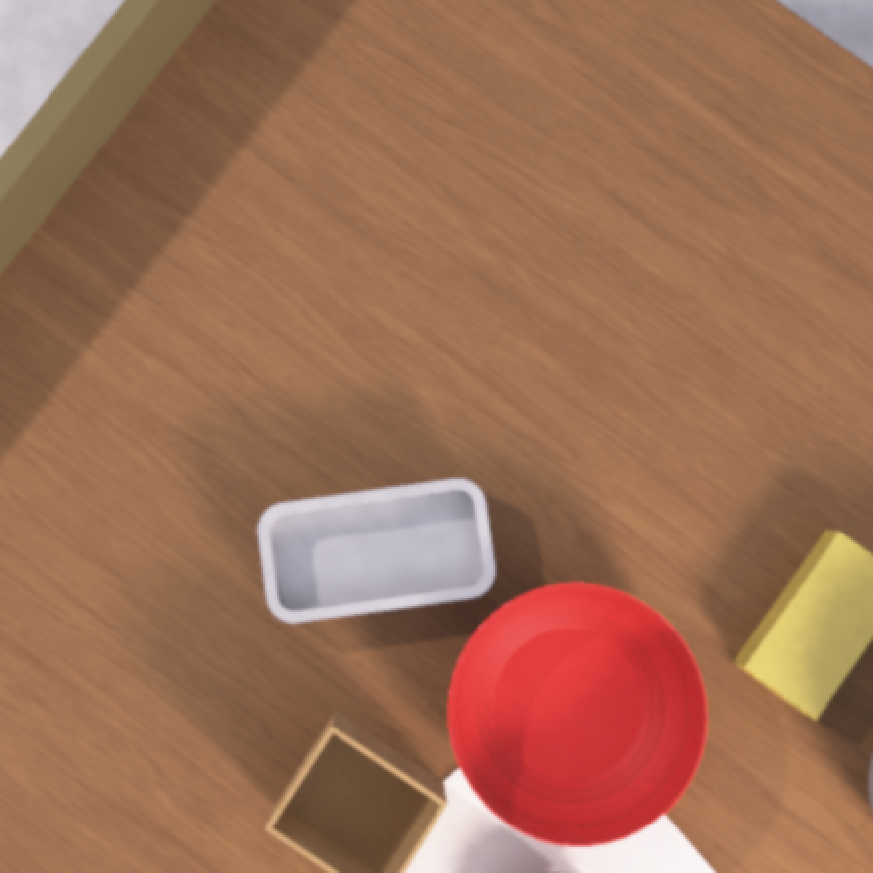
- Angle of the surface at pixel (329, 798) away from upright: 90°
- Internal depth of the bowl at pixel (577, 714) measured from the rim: 58 millimeters
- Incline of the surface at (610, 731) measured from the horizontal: 0°
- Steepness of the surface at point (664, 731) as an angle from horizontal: 42°
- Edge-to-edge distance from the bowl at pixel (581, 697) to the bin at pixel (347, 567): 16 millimeters
